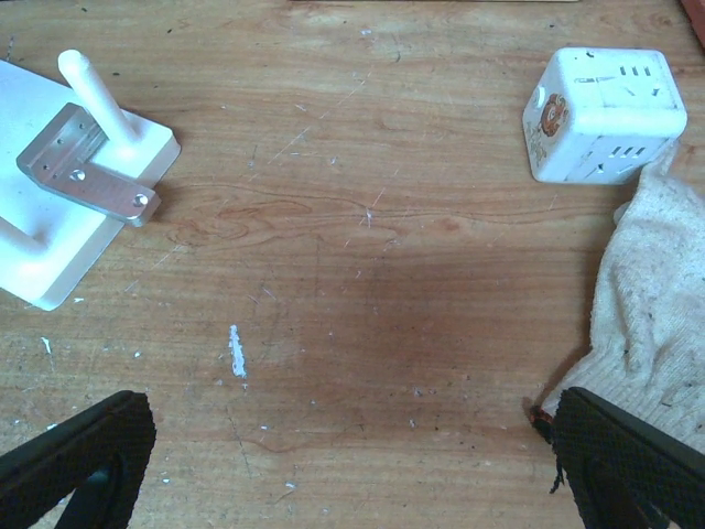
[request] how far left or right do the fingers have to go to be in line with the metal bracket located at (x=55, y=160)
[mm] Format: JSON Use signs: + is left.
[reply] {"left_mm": 160}
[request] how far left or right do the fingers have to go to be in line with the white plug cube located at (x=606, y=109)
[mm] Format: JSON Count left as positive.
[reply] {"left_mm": -124}
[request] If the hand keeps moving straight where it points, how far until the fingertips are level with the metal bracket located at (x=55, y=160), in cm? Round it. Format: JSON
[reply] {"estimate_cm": 15}
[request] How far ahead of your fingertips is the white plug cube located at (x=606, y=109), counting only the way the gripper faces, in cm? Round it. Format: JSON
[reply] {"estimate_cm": 15}
